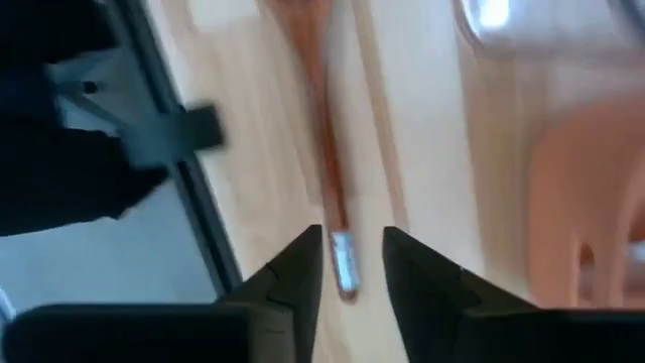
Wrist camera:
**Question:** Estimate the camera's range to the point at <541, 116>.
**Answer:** 15.7 cm.

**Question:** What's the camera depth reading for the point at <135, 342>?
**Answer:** 3.5 cm.

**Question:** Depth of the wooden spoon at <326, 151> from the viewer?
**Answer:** 17.4 cm.

